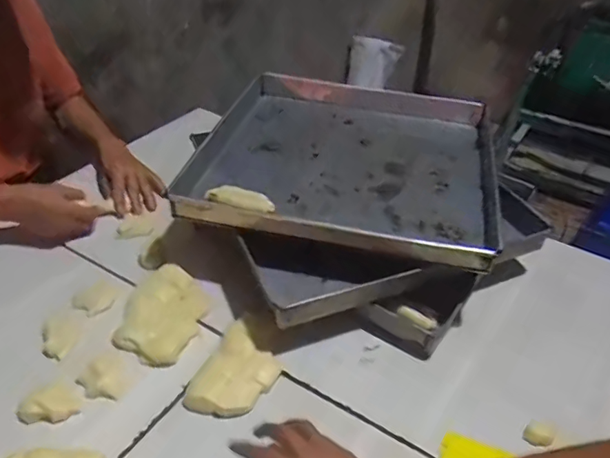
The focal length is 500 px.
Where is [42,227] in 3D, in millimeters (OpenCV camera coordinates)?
(-405, -3, 798)

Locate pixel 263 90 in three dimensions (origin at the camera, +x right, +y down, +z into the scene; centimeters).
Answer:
(-8.5, -28.7, 104.9)

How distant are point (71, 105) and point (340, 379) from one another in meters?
0.770

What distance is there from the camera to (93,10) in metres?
1.456

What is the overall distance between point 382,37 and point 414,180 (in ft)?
5.024

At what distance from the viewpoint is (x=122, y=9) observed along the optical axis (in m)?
1.467

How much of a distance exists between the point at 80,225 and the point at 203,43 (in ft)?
3.184

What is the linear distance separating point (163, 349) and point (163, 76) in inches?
47.79

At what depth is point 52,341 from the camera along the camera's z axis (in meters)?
0.663

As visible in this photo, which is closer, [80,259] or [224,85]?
[80,259]

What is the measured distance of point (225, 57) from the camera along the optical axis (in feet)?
5.362

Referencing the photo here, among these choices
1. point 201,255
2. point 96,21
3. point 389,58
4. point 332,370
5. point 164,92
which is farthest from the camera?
point 389,58

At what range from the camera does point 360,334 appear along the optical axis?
69.3 centimetres

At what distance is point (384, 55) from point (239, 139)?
1555 mm

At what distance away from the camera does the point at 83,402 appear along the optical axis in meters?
0.617

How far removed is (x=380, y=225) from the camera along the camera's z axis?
0.729 meters

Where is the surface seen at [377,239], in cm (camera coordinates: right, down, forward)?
(9.4, 1.3, 64.7)

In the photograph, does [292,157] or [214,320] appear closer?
[214,320]

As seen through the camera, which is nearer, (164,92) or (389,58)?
(164,92)

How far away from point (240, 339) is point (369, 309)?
17.5 cm

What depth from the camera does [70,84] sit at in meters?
1.027

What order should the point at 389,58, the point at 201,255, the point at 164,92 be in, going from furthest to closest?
the point at 389,58, the point at 164,92, the point at 201,255

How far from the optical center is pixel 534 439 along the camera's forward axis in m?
0.582
